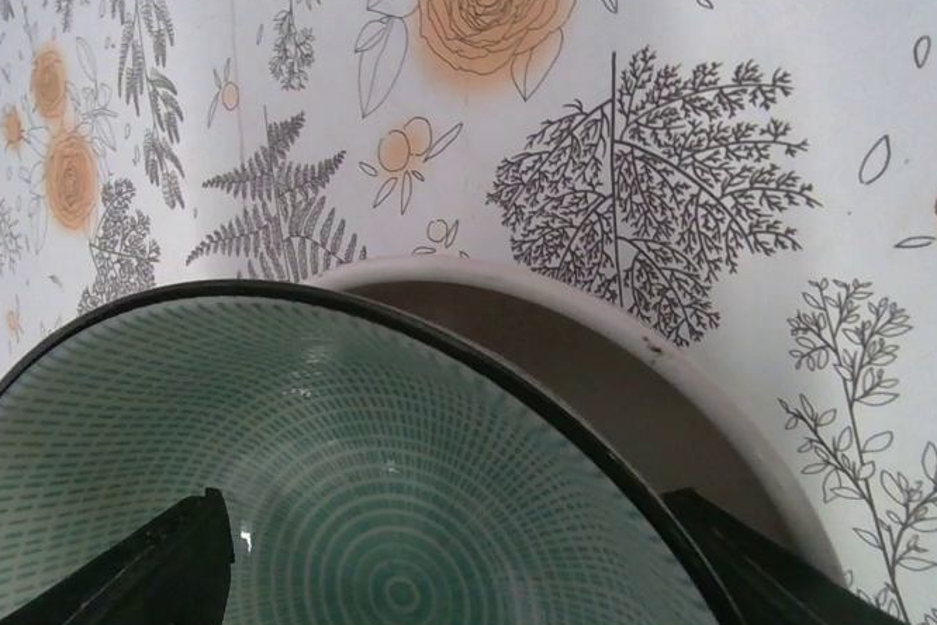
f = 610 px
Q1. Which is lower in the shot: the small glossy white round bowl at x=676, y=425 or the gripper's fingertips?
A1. the gripper's fingertips

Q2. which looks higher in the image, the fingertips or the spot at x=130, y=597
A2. the fingertips

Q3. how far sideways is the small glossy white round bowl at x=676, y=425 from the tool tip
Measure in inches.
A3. 1.9 in right

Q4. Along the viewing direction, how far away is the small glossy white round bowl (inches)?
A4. 4.8 in

